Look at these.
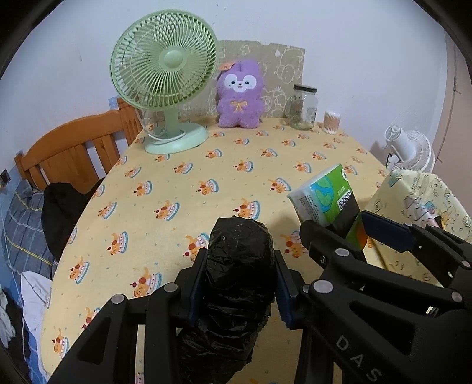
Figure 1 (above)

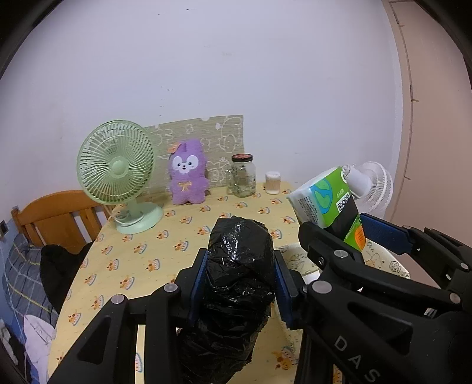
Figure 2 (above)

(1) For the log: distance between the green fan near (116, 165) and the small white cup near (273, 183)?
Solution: 50 centimeters
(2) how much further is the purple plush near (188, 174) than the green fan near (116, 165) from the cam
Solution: 23 centimeters
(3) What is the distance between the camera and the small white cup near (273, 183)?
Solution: 63 centimeters
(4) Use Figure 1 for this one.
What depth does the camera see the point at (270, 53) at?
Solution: 42 centimeters
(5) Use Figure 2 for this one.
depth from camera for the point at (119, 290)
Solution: 29 centimeters
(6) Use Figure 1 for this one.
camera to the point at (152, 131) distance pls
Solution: 42 centimeters
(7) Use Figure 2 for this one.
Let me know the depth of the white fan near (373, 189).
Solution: 62 centimeters
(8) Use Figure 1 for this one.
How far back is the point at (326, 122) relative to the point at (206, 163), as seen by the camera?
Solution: 15 centimeters
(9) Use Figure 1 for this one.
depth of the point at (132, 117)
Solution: 48 centimeters
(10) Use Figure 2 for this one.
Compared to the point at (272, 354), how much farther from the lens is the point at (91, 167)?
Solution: 12 centimeters
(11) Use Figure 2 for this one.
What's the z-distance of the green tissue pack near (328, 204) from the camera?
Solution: 11 centimeters
